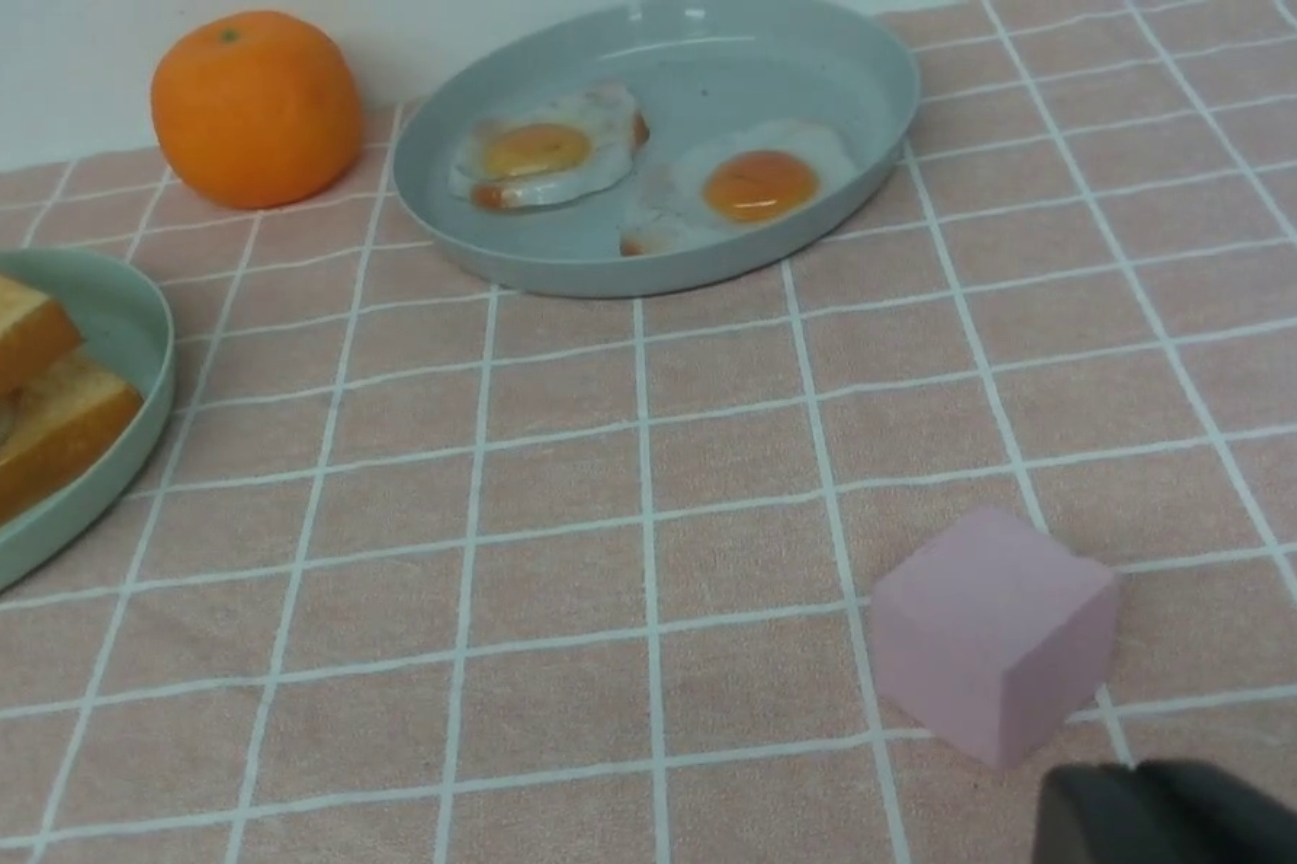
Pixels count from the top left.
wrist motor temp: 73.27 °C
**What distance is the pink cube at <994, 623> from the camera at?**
approx. 10.1 in

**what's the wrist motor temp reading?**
The wrist motor is at 73.27 °C.

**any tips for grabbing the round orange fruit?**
Open wide, close around its middle and squeeze gently so it doesn't roll or bruise.

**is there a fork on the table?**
no, none in view

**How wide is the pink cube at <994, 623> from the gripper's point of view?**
approx. 2.0 in

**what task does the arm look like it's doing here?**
probably picking up the pink block

